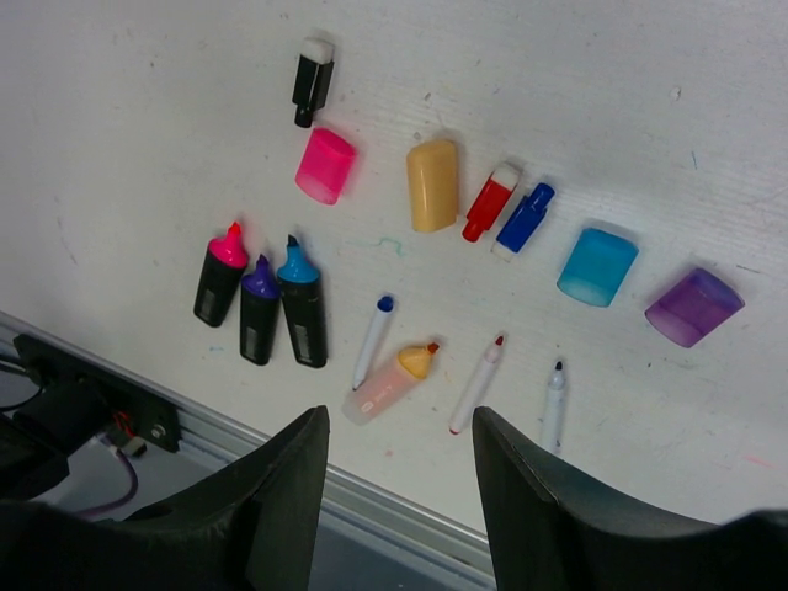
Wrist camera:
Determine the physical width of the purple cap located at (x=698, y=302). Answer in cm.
3.3 cm, roughly.
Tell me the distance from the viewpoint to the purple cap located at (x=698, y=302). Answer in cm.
It's 20.9 cm away.
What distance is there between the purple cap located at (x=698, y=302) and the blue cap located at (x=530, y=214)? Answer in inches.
It comes to 3.2 in.
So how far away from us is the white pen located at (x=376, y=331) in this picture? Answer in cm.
29.9 cm from the camera.
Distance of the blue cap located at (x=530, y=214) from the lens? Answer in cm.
Depth: 21.9 cm.
